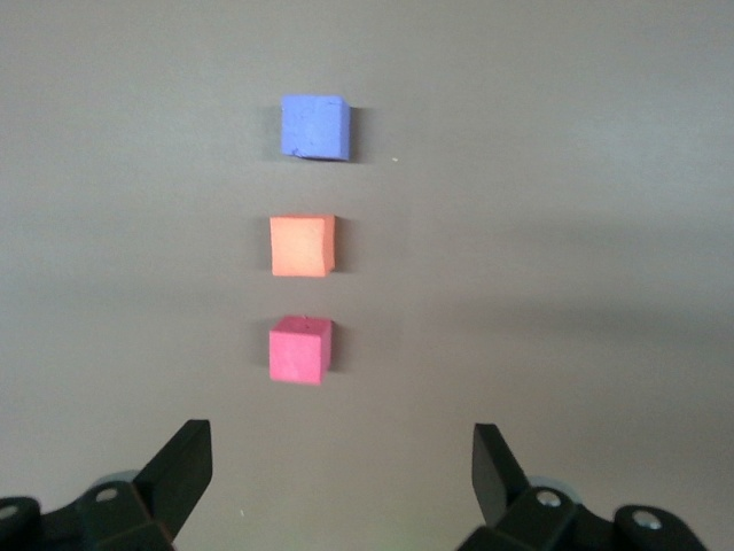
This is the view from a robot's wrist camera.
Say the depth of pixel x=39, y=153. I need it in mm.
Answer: 544 millimetres.
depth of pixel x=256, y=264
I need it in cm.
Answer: 54.9 centimetres.
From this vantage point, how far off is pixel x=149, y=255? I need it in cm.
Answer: 56.0 centimetres.
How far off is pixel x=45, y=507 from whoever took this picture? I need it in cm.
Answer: 67.1 centimetres.
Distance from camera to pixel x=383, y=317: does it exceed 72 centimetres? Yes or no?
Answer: No.
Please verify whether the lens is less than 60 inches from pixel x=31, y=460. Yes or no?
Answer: Yes.
